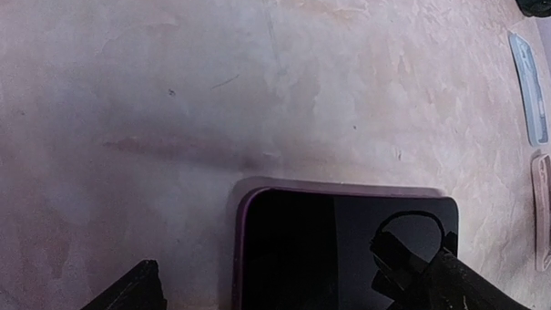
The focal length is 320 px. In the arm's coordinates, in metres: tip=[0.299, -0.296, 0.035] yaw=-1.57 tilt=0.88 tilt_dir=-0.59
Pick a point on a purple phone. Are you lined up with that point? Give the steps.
Purple phone: pixel (316, 244)
Where the gripper would land if lowered straight down: (264, 267)
Error right in the image ≈ 0.024 m
Error up in the image ≈ 0.007 m
Image right, in the arm's axes = (cos(yaw), sin(yaw)) = (cos(-1.57), sin(-1.57)) = (0.001, -1.000)
Image up, in the arm's axes = (-sin(yaw), cos(yaw)) = (1.000, 0.001)
Move = error right * image right + error up * image up = 0.024 * (0.001, -1.000) + 0.007 * (1.000, 0.001) = (0.007, -0.024) m
Goal = tip + move = (0.299, -0.296) + (0.007, -0.024) = (0.306, -0.320) m
Distance to move = sqrt(0.007^2 + (-0.024)^2) = 0.025 m
Lined up (within 0.02 m)? 0.025 >= 0.02, so no
